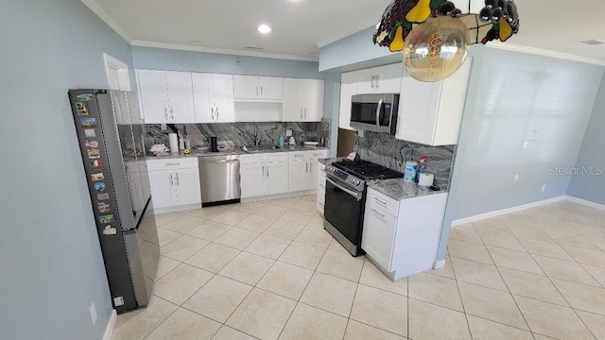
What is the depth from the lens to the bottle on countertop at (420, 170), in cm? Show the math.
Edges: (421, 156), (418, 181)
Real size across the line of sight ≈ 28.0 cm
Size in pixels = sqrt((421 - 418)^2 + (181 - 156)^2) = 25 px
Focal length ≈ 250 px
Depth = focal length * real size / size in pixels = 250 * 28.0 / 25 = 280.0 cm
